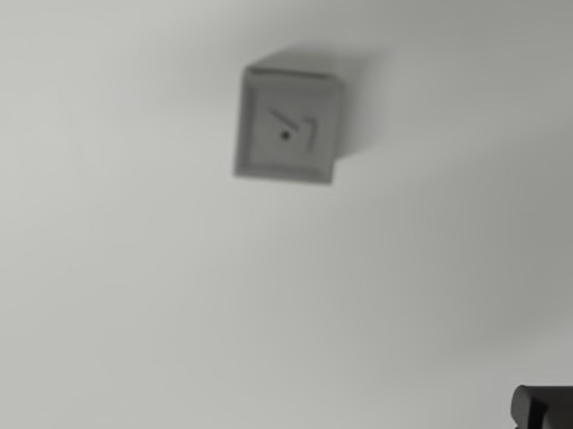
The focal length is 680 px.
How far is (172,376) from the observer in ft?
1.482

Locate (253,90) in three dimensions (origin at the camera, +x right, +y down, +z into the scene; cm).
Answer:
(-1.7, -6.5, 35.2)

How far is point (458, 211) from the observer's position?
0.426m

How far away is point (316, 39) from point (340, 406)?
9.55 inches

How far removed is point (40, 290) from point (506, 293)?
0.300m

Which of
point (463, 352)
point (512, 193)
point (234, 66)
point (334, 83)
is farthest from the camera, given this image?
point (463, 352)

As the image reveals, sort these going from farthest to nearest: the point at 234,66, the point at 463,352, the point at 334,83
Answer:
the point at 463,352, the point at 234,66, the point at 334,83

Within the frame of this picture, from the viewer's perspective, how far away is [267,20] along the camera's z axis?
39.1 centimetres

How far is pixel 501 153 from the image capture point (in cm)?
41.7

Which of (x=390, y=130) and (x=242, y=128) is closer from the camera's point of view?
(x=242, y=128)

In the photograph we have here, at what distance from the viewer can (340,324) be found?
44.5cm

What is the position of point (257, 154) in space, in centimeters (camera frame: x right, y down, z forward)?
(-1.5, -3.2, 36.3)

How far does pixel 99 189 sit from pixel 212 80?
0.318 ft

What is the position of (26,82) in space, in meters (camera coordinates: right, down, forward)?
(-0.154, -0.078, 0.396)

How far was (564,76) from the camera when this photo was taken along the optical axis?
0.406 meters

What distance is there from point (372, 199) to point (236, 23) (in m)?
0.134

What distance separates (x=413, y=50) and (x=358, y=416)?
9.59 inches

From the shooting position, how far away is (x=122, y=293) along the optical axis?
43.5 cm

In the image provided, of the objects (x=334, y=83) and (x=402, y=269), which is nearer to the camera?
(x=334, y=83)

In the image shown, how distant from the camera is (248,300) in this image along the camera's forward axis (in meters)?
0.438

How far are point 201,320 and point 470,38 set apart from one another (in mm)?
239

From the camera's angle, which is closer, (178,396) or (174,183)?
(174,183)

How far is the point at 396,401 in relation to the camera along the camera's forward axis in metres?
0.462
